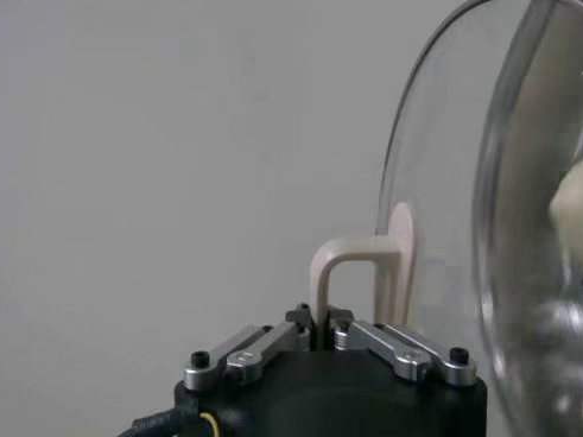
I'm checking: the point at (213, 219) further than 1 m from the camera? no
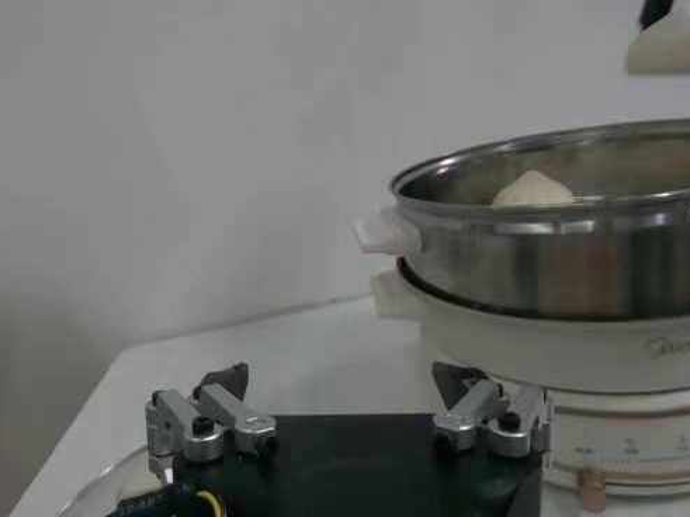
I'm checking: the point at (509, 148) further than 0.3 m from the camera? yes
